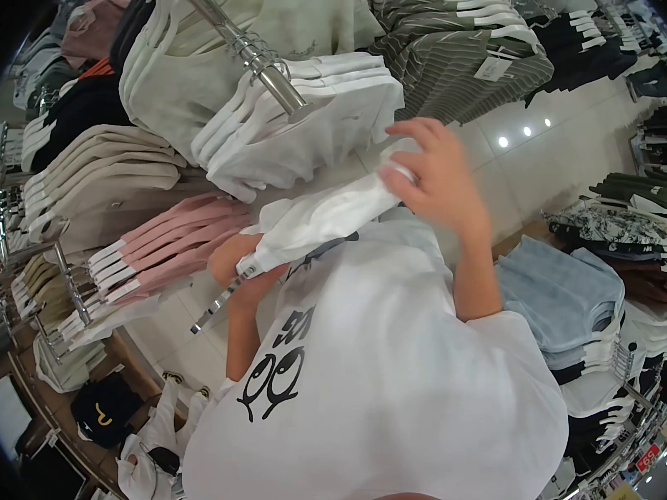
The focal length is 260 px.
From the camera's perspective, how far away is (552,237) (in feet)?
3.401

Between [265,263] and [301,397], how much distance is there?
14.0 centimetres

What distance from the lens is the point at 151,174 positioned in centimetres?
51.4

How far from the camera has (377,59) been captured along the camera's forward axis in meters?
0.418

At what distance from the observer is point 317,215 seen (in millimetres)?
282

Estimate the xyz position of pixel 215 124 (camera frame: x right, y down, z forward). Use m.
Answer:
(-0.234, -0.247, 0.425)

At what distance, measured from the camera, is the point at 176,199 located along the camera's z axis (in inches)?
27.65

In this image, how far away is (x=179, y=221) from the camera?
556mm

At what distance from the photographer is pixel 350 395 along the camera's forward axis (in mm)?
179

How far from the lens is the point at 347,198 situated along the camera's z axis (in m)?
0.285

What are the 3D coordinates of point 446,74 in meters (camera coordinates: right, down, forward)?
(0.296, -0.485, 0.529)

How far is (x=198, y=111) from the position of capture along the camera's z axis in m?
0.522

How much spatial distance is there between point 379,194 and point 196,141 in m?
0.423

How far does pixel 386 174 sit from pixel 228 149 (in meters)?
0.335

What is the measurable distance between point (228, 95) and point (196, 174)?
0.418 metres

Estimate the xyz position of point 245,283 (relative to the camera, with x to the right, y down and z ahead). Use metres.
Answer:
(-0.109, 0.041, 0.303)
